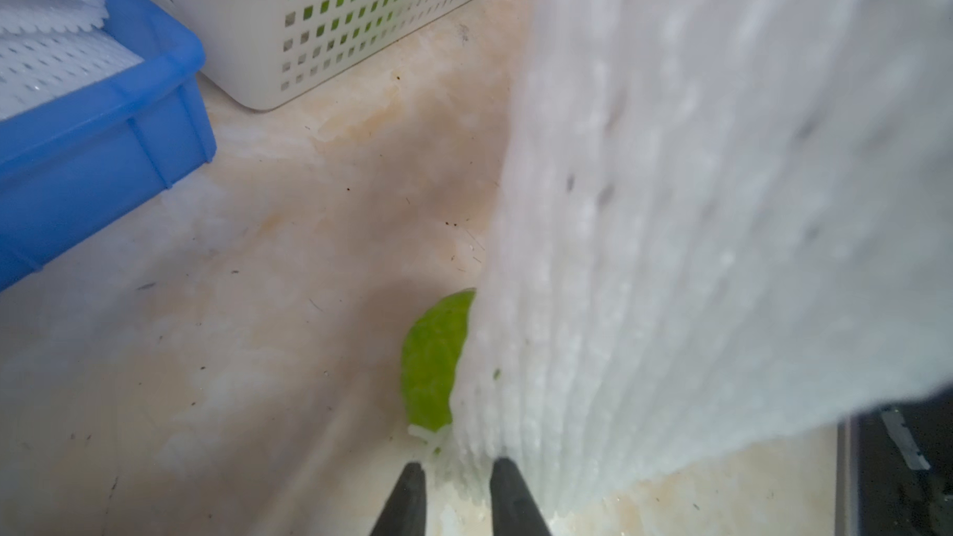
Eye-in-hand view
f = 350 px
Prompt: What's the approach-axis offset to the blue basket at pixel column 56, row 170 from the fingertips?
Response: 6.6 cm.

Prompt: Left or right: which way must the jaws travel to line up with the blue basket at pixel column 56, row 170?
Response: Left.

